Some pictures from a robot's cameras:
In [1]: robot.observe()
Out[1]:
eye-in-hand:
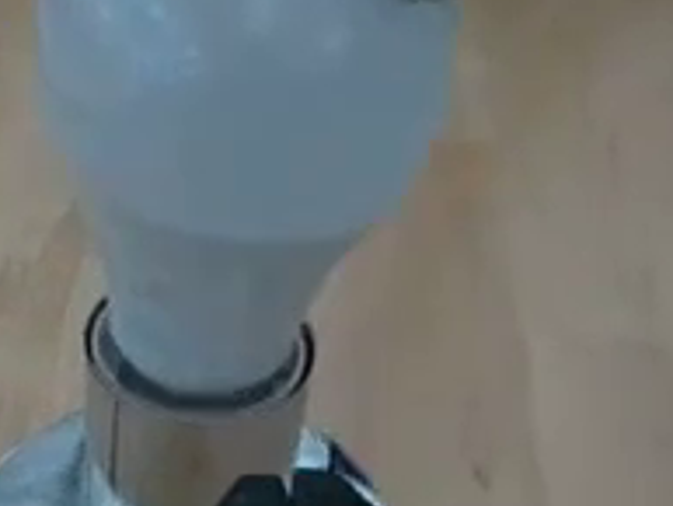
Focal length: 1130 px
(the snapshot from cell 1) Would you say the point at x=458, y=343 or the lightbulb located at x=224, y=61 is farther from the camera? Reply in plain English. The point at x=458, y=343 is deeper.
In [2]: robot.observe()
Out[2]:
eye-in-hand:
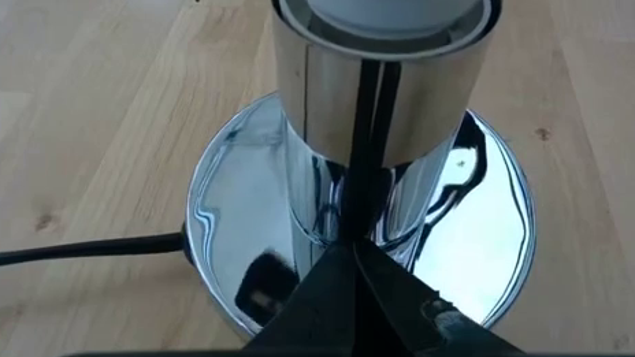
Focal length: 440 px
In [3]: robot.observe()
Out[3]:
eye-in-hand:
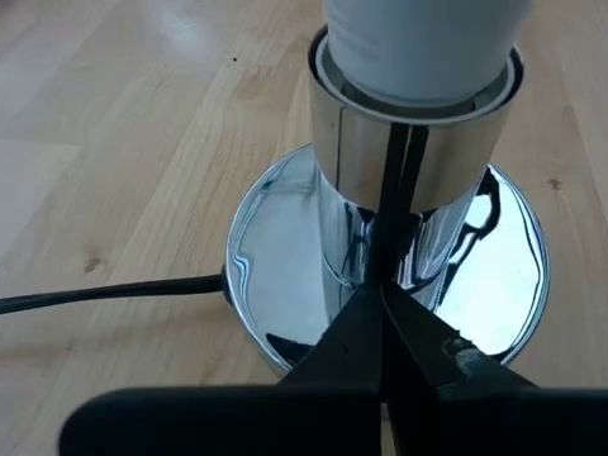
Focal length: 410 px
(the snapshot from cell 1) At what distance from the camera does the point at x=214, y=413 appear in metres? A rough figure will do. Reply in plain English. About 0.18m from the camera.
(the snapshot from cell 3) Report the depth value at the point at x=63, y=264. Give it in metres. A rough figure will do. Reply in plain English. It's roughly 0.15m from the lens.
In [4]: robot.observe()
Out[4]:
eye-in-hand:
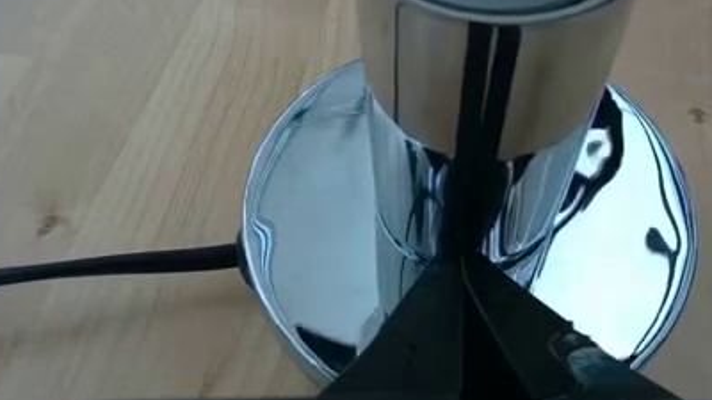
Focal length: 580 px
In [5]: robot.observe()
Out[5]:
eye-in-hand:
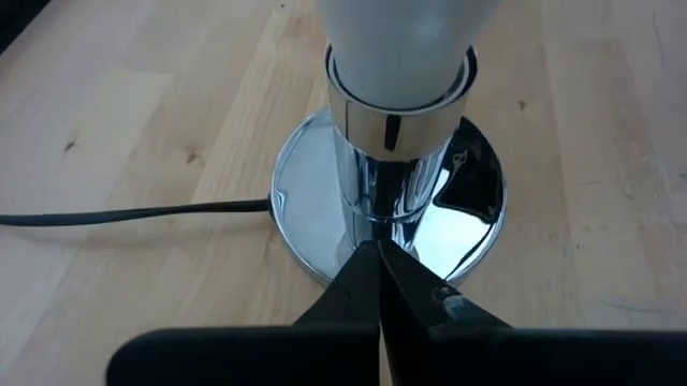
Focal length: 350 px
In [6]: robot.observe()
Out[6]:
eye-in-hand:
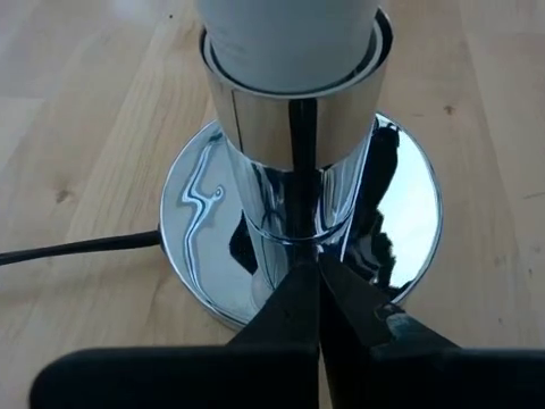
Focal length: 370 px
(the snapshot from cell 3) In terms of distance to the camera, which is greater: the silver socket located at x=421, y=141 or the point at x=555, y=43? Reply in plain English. The farther one is the point at x=555, y=43.
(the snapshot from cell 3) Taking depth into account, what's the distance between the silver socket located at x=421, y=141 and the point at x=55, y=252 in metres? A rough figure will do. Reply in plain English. Around 0.14m, point to point.
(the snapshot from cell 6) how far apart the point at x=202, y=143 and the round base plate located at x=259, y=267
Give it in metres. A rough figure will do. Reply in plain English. approx 0.06m
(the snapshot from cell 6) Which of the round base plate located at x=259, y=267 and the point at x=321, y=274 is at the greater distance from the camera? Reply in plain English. The round base plate located at x=259, y=267 is the farther one.
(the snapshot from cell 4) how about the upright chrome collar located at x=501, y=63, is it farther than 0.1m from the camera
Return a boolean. False
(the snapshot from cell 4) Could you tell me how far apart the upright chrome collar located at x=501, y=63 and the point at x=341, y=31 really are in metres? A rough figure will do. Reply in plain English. 0.12m
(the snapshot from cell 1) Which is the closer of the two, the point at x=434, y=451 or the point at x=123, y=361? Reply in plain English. Closer: the point at x=123, y=361
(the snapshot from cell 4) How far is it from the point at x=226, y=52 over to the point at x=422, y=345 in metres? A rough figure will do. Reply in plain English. About 0.14m, straight-line.
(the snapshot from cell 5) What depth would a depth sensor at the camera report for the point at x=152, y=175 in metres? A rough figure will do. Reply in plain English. Roughly 0.17m from the viewpoint.
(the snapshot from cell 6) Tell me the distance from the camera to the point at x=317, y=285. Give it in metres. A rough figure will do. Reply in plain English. 0.08m.
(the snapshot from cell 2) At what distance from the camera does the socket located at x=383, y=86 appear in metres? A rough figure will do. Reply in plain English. Depth: 0.07m.
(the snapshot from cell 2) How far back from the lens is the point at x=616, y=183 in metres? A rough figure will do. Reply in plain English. It's roughly 0.15m from the lens.
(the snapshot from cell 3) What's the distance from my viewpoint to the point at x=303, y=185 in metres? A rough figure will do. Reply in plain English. It's about 0.14m away.
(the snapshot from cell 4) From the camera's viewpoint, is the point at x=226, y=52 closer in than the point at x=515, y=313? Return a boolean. False
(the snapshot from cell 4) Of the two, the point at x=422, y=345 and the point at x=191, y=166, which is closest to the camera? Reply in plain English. That would be the point at x=422, y=345.
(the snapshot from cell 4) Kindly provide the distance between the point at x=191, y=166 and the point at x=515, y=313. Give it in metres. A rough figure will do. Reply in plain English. It comes to 0.11m.
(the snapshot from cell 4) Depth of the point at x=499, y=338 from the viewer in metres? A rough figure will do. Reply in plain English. It's roughly 0.07m from the lens.
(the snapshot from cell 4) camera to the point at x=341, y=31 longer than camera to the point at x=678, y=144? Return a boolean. True
